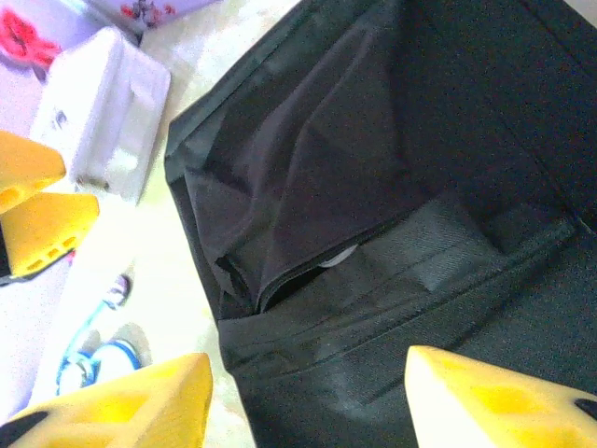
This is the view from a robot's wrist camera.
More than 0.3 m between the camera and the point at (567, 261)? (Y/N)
N
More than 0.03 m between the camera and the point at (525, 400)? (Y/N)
Y
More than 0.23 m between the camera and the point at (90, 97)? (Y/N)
Y
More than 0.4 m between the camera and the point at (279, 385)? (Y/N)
N
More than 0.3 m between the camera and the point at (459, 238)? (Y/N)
N
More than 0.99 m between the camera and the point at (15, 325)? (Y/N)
N
